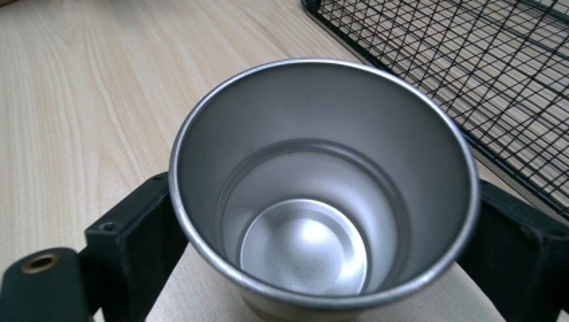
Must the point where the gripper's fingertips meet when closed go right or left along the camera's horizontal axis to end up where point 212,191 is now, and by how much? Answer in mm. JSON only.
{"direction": "left", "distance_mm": 31}

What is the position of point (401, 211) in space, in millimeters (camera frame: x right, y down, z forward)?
(37, 16, 93)

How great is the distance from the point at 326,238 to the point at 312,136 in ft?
0.15

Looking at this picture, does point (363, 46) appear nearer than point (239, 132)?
No

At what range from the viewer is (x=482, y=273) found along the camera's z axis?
7.3 cm

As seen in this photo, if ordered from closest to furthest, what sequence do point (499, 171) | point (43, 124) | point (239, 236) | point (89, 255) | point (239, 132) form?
point (89, 255)
point (239, 132)
point (239, 236)
point (499, 171)
point (43, 124)

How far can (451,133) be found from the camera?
0.07 meters

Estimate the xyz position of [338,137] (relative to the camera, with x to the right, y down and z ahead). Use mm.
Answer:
(19, -8, 103)

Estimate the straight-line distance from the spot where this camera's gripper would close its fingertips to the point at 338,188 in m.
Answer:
0.01

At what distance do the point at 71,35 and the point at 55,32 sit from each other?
1.7cm

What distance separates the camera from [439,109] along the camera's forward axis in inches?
2.93

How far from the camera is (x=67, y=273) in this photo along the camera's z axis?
0.06 meters

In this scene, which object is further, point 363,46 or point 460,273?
point 363,46

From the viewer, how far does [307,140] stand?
0.353 ft

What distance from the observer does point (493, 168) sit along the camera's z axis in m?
0.18

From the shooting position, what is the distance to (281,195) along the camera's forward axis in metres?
0.13

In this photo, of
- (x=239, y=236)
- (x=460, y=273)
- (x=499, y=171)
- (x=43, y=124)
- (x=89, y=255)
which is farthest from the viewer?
(x=43, y=124)

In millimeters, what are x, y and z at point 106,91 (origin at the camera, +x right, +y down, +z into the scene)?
(-131, -51, 215)

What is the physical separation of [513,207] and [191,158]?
0.08 metres

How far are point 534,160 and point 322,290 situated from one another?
0.16 m

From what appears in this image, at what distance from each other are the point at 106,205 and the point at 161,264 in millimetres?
108

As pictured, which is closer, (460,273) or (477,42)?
(460,273)

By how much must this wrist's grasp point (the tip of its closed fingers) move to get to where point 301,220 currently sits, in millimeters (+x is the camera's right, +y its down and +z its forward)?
(-1, 20, 17)

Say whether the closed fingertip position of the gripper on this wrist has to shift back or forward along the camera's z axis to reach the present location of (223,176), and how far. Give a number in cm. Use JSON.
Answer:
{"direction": "back", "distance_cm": 1.8}

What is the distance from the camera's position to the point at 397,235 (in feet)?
0.31

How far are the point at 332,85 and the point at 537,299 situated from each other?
72 mm

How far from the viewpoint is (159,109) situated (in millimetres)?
205
